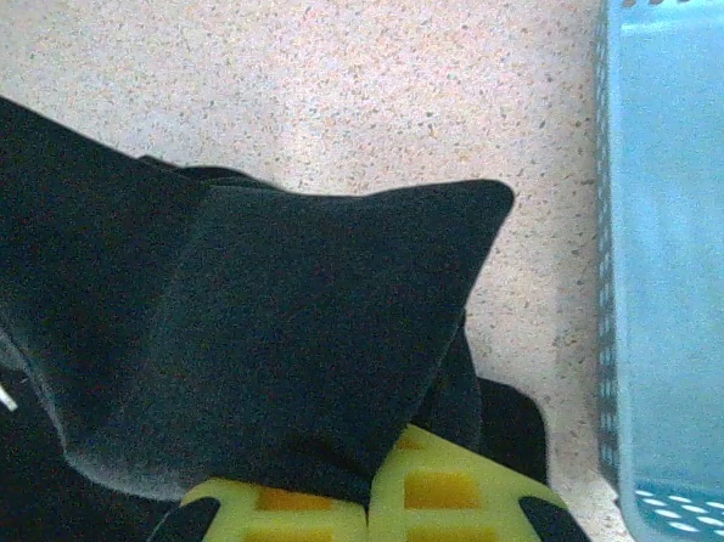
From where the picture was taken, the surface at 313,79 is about 13.6 inches away.
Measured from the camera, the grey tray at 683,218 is 10.3 inches away.
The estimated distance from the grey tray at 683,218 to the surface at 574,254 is 2.4 inches.
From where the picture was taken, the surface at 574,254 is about 10.7 inches away.
